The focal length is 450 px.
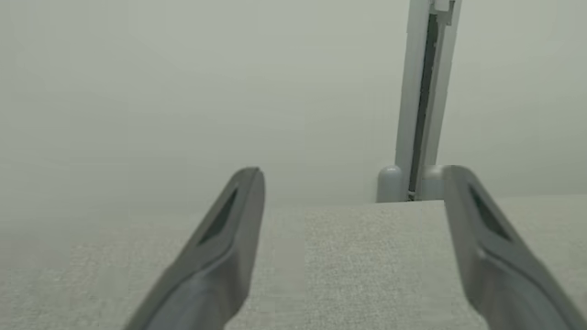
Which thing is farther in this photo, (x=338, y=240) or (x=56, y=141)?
(x=56, y=141)

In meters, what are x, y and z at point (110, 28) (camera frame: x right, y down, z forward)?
(-0.235, -0.179, 0.619)

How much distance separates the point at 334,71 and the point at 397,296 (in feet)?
1.402

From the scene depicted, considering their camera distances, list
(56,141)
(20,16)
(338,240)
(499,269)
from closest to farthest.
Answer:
(499,269)
(338,240)
(20,16)
(56,141)

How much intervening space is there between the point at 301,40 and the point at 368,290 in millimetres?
424

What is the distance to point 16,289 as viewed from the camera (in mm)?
325

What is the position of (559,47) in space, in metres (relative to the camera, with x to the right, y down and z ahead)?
(0.405, -0.181, 0.627)

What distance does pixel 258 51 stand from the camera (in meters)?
0.637

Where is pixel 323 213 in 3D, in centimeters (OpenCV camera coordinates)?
(2.8, 4.3, 40.7)

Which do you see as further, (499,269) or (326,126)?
(326,126)

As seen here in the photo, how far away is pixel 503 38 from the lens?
24.51 inches

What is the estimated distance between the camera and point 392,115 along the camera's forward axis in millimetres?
690

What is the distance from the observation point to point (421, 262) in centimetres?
32.0

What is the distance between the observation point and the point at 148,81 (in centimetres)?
65.3

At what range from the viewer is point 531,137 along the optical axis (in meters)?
0.699

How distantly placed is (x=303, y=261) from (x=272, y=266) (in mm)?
22

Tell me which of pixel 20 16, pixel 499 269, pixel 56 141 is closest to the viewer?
pixel 499 269

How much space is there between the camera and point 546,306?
0.216ft

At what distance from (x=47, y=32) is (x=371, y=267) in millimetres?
536

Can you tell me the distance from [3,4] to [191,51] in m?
0.229

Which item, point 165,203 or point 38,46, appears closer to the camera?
point 38,46

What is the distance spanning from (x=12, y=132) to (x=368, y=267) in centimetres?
58.4

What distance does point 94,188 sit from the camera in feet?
2.396
